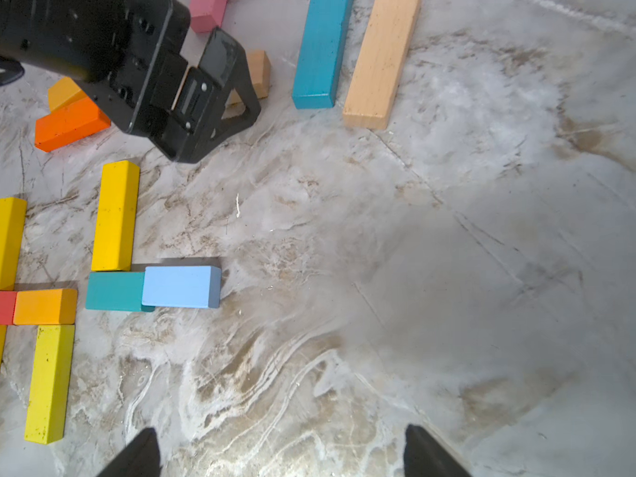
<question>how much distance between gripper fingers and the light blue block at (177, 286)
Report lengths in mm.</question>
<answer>I'd put it at 160 mm.</answer>
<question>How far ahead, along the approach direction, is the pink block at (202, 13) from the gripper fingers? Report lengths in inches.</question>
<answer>Something like 10.6 in.</answer>
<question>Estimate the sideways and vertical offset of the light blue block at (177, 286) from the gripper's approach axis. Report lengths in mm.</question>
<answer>You'd move 80 mm left and 27 mm down.</answer>
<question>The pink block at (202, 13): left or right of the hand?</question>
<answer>Hmm, left.</answer>
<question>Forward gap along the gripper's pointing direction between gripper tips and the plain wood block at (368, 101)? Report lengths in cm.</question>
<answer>Roughly 16.7 cm.</answer>
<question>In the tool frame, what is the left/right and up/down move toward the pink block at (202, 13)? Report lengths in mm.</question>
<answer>Shift 73 mm left and 151 mm up.</answer>
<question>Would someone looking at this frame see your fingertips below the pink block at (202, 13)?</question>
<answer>Yes.</answer>
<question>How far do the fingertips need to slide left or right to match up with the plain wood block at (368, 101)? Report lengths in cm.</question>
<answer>Maybe 5.4 cm right.</answer>
